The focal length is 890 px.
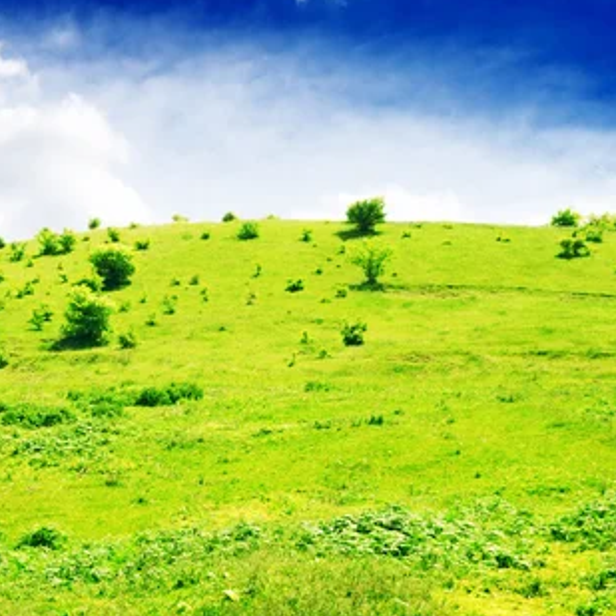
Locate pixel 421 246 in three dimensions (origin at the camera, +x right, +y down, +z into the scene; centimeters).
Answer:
(964, -519, 7951)

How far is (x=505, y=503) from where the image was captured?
1098 inches

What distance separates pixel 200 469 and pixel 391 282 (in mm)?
38452

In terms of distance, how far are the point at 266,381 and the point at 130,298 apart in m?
23.9

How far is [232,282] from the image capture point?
70856 millimetres

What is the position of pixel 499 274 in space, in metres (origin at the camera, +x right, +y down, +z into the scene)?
(14.60, -2.46, 71.51)

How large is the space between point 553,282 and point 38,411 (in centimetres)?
4189

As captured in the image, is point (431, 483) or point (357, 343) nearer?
point (431, 483)

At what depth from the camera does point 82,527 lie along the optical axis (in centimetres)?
2764

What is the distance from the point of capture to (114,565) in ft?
75.8

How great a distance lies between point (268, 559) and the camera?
72.7 ft

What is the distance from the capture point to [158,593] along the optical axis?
67.4 ft

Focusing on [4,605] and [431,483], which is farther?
[431,483]

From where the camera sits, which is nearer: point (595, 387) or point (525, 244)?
point (595, 387)

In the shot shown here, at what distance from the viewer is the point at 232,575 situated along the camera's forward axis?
2094 cm

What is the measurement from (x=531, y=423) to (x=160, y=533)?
1730cm

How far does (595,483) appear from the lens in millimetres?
29456

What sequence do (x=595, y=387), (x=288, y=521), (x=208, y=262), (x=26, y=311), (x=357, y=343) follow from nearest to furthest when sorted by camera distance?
(x=288, y=521) < (x=595, y=387) < (x=357, y=343) < (x=26, y=311) < (x=208, y=262)

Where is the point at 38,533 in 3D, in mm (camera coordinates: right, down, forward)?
(-8123, 6794, 25878)

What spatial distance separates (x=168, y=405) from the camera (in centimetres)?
4307

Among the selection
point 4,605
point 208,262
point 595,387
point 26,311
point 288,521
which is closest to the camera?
point 4,605

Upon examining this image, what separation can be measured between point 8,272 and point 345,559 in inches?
2447

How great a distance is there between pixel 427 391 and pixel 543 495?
49.9 feet
